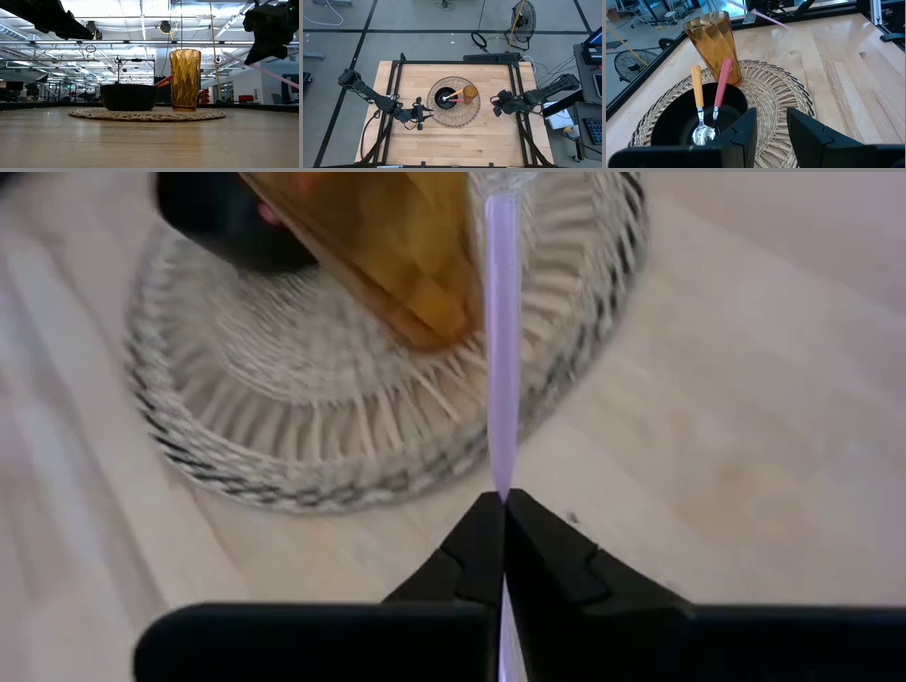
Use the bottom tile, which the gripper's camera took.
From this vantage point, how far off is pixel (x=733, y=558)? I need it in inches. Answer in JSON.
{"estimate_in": 7.8}
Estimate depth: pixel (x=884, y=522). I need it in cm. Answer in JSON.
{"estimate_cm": 18.8}
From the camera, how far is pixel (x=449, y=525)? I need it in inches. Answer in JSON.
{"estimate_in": 9.3}
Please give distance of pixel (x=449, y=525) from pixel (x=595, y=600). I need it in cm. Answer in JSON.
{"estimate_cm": 18.2}
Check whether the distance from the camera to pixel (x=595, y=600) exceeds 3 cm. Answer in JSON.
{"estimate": true}
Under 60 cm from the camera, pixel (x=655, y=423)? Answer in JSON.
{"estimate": true}
